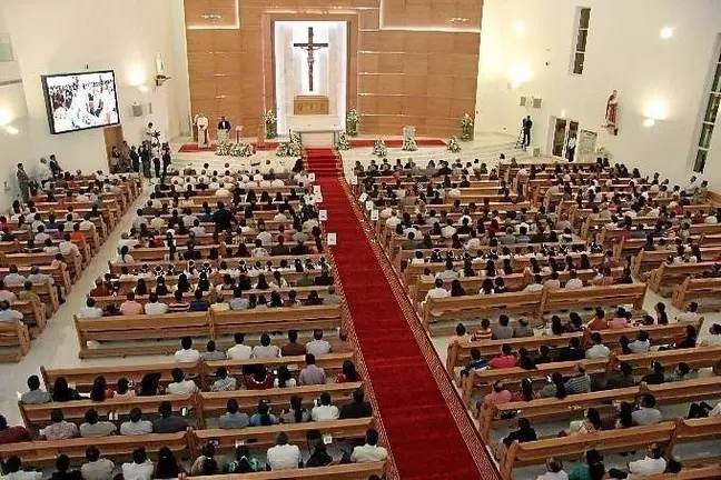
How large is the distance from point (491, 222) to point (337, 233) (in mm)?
3482

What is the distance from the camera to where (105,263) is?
1259cm

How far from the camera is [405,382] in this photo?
27.8 ft

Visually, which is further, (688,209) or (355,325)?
(688,209)

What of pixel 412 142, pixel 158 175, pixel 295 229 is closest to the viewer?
pixel 295 229

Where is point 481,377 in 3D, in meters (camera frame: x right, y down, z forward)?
(1.52, 1.73, 7.65)

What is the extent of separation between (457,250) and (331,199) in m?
5.88

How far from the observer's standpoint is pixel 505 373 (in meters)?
7.59

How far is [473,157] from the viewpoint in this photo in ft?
74.4

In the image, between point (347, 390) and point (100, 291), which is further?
point (100, 291)

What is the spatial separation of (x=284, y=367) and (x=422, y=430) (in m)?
1.88

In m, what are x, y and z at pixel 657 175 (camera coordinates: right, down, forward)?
(8.05, -1.77, 16.55)

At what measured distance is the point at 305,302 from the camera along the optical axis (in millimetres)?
9562

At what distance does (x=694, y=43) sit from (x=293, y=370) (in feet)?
49.3

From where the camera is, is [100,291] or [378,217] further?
[378,217]

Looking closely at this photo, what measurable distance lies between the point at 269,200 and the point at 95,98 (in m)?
7.21

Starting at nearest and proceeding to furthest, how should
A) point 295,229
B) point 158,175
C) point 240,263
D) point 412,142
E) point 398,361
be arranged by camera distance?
point 398,361
point 240,263
point 295,229
point 158,175
point 412,142

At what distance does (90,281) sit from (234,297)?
3994mm

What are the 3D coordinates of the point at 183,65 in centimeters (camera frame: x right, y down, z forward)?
(-696, -687, 2391)

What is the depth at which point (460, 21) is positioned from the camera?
23.9 m

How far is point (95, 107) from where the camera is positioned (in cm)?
1764

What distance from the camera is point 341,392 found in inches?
289

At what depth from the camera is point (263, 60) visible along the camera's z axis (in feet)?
78.6
